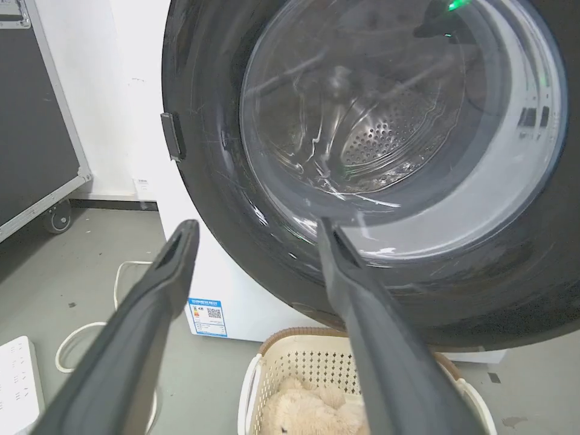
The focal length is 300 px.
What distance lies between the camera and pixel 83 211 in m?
1.161

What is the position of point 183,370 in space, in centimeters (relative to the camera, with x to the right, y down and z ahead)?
(-21.5, 31.0, 58.7)

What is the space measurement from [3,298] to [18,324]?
14.6 centimetres

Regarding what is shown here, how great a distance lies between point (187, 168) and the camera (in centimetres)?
38.1

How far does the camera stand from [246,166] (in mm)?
404

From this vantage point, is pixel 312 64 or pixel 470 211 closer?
pixel 312 64

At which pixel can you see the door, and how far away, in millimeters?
(208, 182), 391 millimeters

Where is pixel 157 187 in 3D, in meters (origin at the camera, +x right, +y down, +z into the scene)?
(-0.202, -0.045, 0.434)

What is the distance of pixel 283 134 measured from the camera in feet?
1.346

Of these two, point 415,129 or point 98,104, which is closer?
point 415,129

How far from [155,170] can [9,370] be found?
556mm

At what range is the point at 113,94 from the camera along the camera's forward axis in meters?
0.912

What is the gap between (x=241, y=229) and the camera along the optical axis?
0.418m

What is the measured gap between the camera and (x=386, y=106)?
0.389 meters

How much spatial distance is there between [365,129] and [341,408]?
1.218 ft

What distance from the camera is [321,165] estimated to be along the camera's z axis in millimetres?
437

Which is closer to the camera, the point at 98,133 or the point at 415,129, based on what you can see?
the point at 415,129

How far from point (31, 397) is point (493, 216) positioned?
2.738 ft
